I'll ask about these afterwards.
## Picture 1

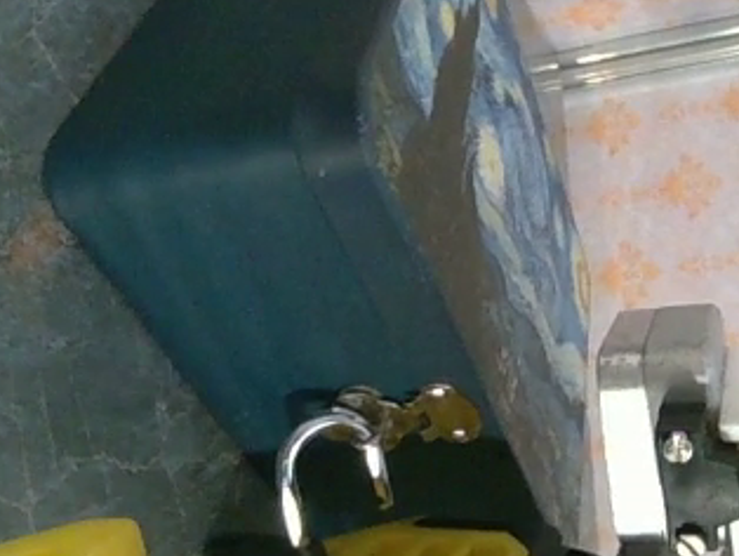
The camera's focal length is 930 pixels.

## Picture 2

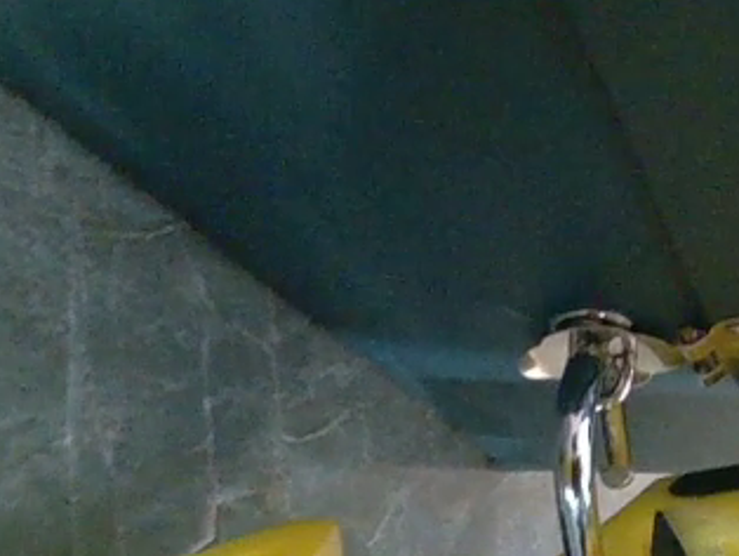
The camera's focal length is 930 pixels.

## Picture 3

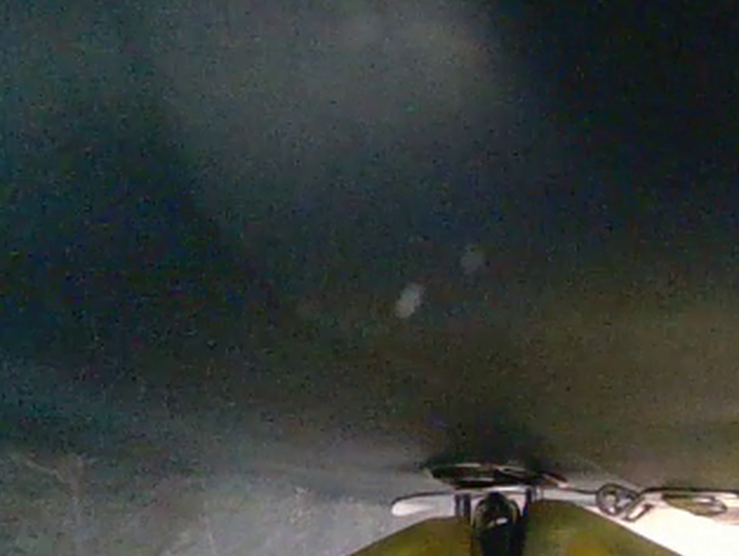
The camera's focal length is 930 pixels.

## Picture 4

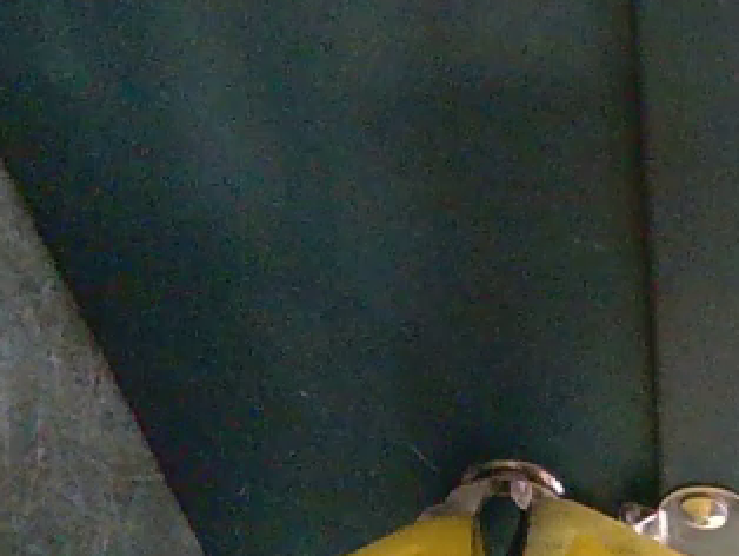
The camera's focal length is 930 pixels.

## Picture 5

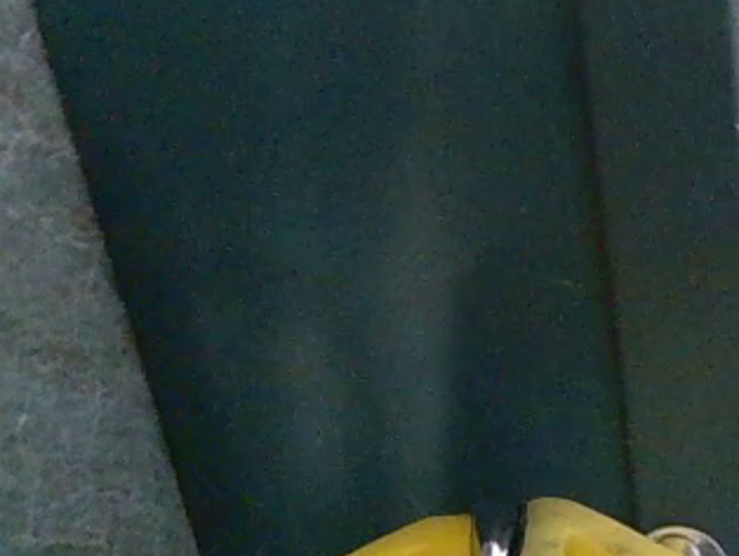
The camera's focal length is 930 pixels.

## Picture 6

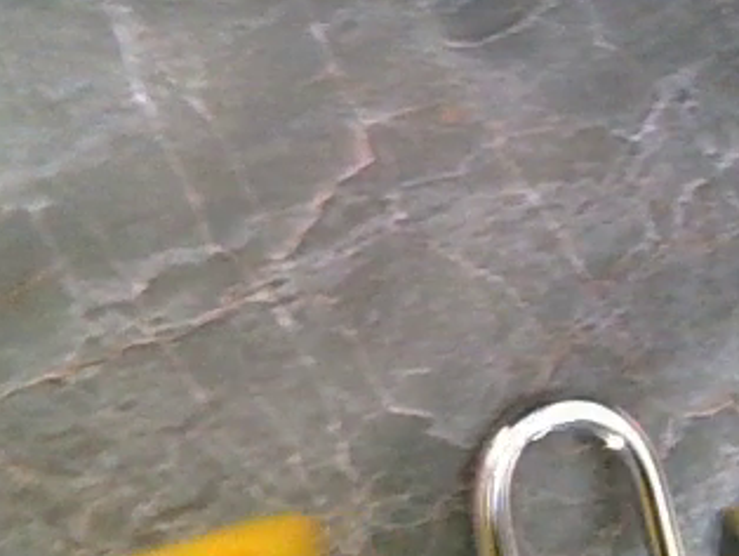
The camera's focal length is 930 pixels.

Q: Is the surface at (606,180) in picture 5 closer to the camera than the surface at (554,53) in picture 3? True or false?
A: false
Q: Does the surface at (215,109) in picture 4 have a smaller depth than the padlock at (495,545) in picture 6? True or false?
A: true
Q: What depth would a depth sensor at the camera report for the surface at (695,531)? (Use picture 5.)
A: around 102 millimeters
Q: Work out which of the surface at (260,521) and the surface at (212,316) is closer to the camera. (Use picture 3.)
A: the surface at (212,316)
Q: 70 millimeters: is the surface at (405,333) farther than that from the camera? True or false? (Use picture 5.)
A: true
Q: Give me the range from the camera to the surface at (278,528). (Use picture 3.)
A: around 141 millimeters
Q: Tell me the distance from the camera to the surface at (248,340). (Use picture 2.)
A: around 129 millimeters
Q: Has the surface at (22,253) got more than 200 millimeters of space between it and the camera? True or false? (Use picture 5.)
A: false
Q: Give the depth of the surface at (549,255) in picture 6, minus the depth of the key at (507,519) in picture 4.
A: 32 millimeters
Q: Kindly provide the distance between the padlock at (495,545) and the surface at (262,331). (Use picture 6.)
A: around 40 millimeters
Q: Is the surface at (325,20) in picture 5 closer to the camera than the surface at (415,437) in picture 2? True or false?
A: true
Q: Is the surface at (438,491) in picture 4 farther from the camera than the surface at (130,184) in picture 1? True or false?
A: false
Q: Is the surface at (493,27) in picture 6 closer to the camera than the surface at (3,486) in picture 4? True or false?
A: false
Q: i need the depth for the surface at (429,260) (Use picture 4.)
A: around 86 millimeters
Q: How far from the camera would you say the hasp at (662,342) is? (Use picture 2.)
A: around 116 millimeters
